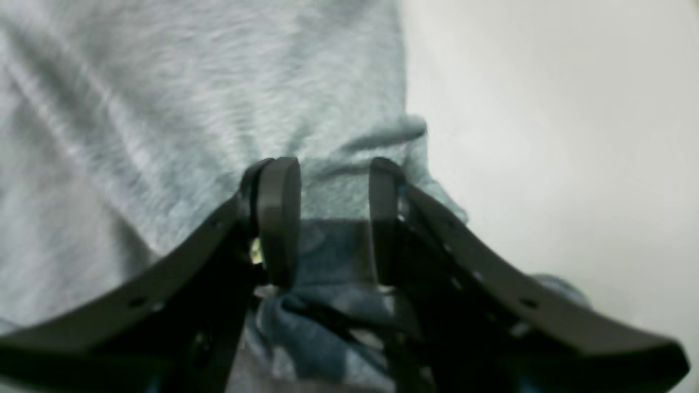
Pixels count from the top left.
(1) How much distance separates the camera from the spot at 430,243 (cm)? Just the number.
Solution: 7.4
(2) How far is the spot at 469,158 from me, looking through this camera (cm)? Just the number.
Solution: 11.7
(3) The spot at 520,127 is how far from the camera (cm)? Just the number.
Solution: 11.6
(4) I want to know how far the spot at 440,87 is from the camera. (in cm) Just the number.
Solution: 11.7
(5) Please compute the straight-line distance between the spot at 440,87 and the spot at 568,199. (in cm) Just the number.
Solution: 6.7
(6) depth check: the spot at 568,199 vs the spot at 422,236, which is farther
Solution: spot at 568,199
